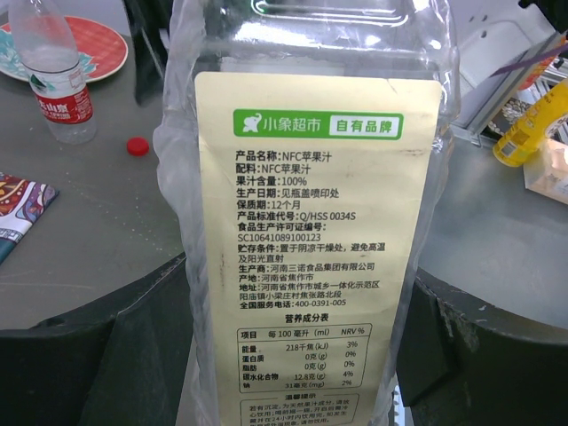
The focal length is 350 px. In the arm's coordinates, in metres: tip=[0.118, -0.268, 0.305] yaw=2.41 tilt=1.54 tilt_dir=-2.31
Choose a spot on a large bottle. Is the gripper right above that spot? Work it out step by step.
Large bottle: pixel (44, 40)
Spot straight below the gripper: (290, 258)
Error right in the picture: about -0.274 m
Error up in the picture: about 0.332 m
Picture right, in the arm's axes = (cos(yaw), sin(yaw)) = (cos(2.41), sin(2.41)) = (-0.744, 0.668)
Picture up, in the arm's axes = (-sin(yaw), cos(yaw)) = (-0.668, -0.744)
Move = error right * picture right + error up * picture up = -0.274 * (-0.744, 0.668) + 0.332 * (-0.668, -0.744) = (-0.018, -0.430) m
Goal = tip + move = (0.118, -0.268) + (-0.018, -0.430) = (0.100, -0.698) m
Length of the move = sqrt((-0.018)^2 + (-0.430)^2) = 0.430 m
Lined up (within 0.02 m)? 0.430 >= 0.02, so no
